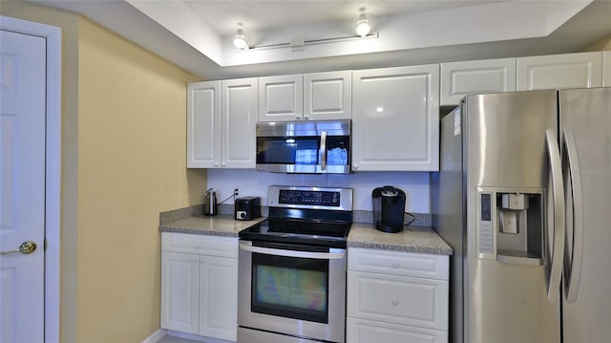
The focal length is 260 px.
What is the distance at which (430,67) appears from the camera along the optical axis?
1.88 metres

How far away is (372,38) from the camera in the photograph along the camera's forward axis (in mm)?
1901

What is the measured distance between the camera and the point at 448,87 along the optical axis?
6.06 ft

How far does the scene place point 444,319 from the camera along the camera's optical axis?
1.57m

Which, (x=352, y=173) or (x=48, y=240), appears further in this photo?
(x=352, y=173)

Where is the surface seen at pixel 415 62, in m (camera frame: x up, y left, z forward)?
(0.89, -0.90, 2.08)

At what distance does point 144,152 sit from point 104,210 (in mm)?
493

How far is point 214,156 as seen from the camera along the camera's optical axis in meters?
2.34

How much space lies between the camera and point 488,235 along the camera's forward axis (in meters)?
1.29

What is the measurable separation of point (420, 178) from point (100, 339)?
2554 mm

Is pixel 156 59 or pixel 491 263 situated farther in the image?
pixel 156 59

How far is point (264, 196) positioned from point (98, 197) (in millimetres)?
1310

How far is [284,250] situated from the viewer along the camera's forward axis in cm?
179

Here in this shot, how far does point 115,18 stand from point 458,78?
226 cm

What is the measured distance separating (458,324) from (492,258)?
1.54ft

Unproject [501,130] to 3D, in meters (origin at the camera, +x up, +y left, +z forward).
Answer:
(0.21, -0.98, 1.28)

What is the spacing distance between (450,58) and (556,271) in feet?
5.16

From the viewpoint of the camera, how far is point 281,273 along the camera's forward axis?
1.84 meters

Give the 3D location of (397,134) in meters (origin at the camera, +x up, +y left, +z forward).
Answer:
(0.28, -0.70, 1.94)

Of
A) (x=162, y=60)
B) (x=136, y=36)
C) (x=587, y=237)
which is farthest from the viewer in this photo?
(x=162, y=60)

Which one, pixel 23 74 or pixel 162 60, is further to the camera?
pixel 162 60

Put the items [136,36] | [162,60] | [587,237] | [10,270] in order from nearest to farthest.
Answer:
[587,237] → [10,270] → [136,36] → [162,60]

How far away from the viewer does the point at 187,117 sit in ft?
7.82
